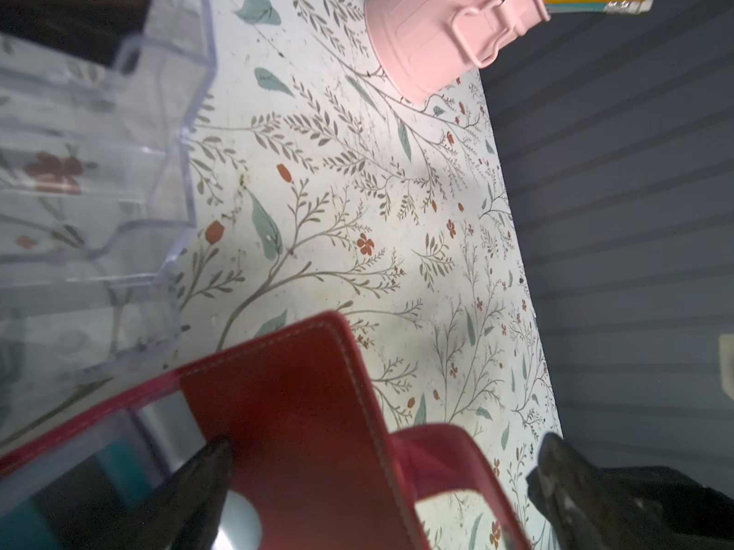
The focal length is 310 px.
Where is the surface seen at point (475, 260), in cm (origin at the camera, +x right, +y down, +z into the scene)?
(11.7, -1.5, 32.6)

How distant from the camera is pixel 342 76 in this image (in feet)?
0.710

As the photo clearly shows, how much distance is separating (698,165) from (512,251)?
23.7 centimetres

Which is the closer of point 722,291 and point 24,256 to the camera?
point 24,256

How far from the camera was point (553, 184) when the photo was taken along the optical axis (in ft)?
1.519

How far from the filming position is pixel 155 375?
110 millimetres

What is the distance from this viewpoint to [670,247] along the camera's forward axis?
38.2 centimetres

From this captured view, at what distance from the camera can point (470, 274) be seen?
12.17 inches

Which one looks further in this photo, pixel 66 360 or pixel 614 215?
pixel 614 215

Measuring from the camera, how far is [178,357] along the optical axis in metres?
0.116

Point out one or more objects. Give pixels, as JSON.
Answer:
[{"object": "clear plastic sleeve", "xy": [86, 453]}]

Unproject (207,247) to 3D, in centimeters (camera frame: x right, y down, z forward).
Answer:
(-6.5, -1.1, 13.1)

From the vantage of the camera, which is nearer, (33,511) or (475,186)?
(33,511)

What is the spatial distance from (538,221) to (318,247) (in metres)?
0.439

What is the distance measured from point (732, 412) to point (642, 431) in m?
0.100

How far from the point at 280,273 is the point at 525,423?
334mm

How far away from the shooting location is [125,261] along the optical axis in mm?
110

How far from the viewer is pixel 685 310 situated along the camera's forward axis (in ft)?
1.243
